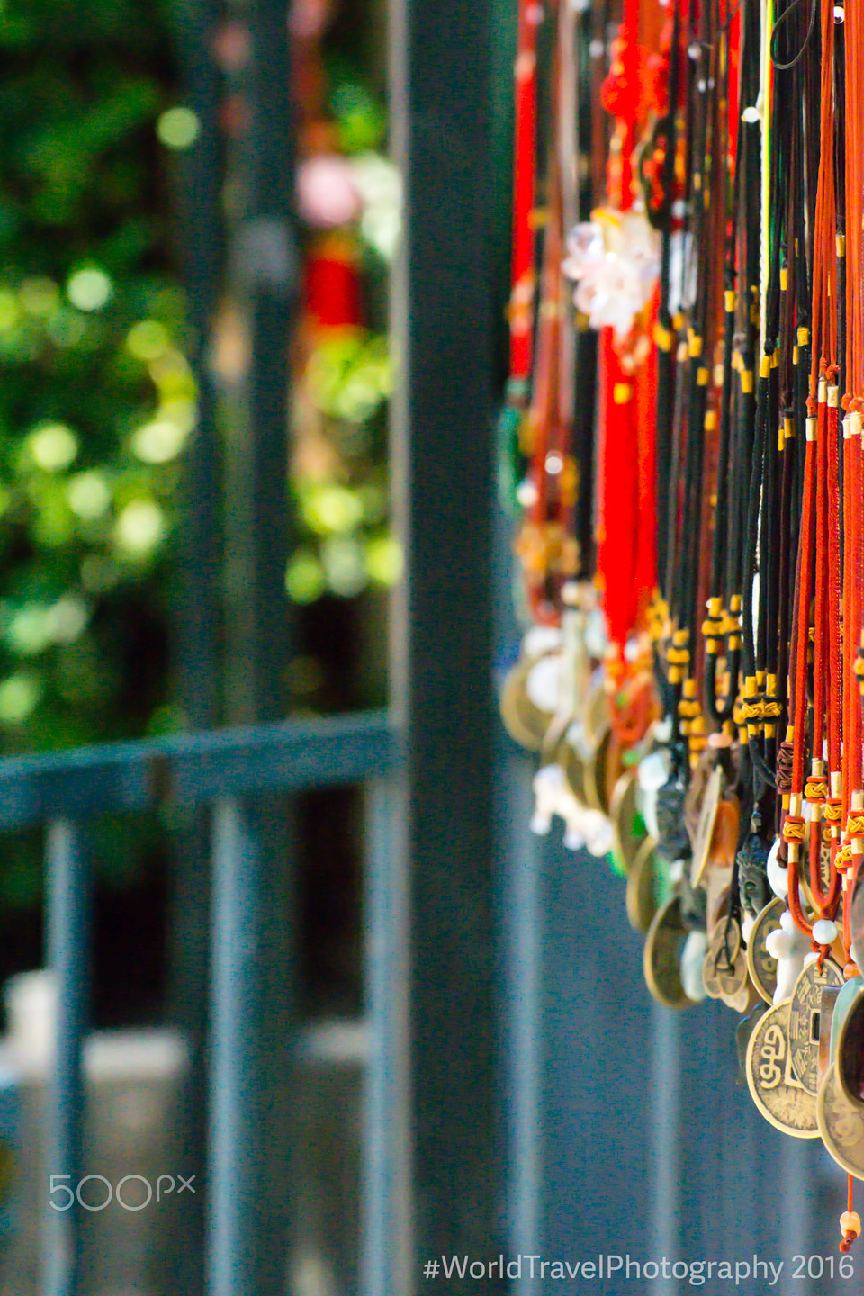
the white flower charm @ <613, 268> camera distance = 42.2 cm
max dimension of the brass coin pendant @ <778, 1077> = 2.7 cm
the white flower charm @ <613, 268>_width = 2.3 cm
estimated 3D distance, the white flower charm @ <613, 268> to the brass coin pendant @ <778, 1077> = 19.1 cm
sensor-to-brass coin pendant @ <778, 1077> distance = 36.6 cm
